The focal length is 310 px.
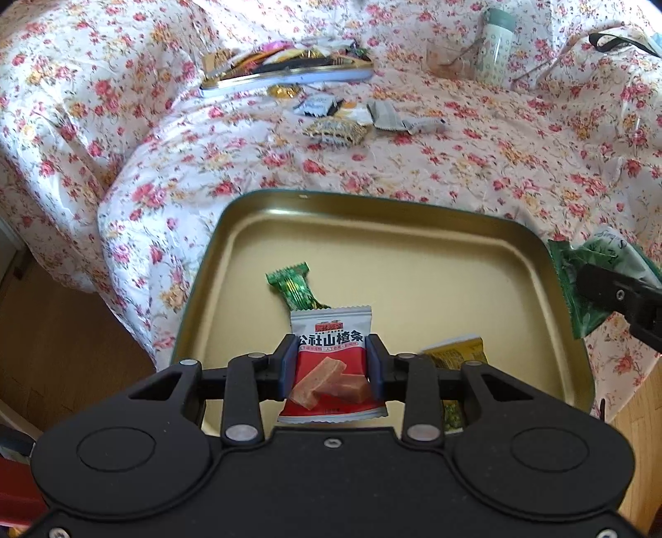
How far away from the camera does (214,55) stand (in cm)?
43.4

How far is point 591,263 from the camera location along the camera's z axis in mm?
119

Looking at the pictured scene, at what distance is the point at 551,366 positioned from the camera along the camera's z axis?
21.0 centimetres

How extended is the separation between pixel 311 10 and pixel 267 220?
52.3cm

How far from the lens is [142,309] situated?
0.341 m

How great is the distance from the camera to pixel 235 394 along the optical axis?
0.245 ft

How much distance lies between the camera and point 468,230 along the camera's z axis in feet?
0.927

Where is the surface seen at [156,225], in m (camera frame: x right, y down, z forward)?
(-0.190, -0.047, 0.288)

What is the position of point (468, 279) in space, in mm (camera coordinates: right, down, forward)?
(120, 9, 259)

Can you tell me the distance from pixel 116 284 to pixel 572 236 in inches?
21.60

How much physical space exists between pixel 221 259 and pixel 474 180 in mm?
274

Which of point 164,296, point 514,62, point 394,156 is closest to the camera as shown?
point 164,296

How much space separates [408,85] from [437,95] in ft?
0.173

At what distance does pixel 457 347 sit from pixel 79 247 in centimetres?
47.1

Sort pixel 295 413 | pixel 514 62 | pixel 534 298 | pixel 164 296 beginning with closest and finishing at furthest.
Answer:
pixel 295 413, pixel 534 298, pixel 164 296, pixel 514 62

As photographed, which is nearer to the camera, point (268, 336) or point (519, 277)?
point (268, 336)

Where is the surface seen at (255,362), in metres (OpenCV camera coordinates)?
(-0.027, 0.031, 0.099)

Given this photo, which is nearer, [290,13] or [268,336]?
[268,336]

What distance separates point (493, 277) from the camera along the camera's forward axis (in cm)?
26.3

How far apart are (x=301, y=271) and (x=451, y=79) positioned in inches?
19.73

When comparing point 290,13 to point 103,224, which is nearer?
point 103,224

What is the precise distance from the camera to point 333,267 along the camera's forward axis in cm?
25.9

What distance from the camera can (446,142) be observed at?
349 millimetres
